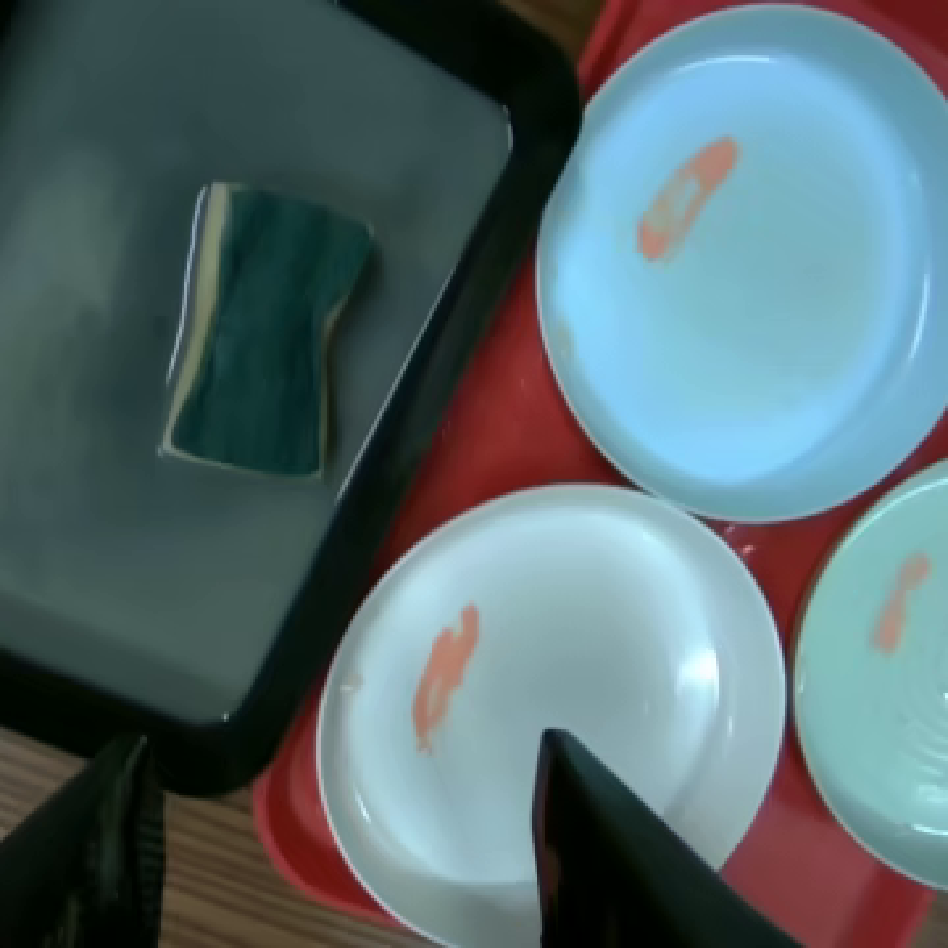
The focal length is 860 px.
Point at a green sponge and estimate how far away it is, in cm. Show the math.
Pixel: (280, 248)
Opposite edges: (233, 466), (291, 198)
Size in the image = √((291 − 233)² + (466 − 198)²) = 274 px
Actual size ≈ 8.6 cm
Distance from the camera = focal length × actual size ÷ size in the image = 860 × 8.6 ÷ 274 = 27.0 cm
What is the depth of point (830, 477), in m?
0.334
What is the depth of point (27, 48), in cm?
27.5
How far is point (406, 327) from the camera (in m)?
0.308
